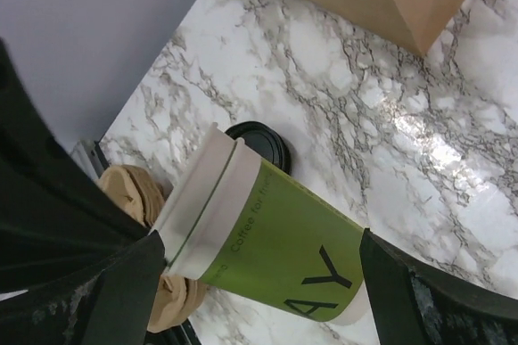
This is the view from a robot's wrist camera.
Q1. Please say if the brown paper bag at [408, 12] is on the left or right of the tool.
A1. right

Q2. How much does the wrist need to advance for the fingertips to be even with the brown paper bag at [408, 12], in mm? No need to be exact. Leave out the unit.
A2. 188

Q3. Depth reading at the black plastic lid at [259, 137], in mm? No need to be exact. Leave out the unit.
A3. 387

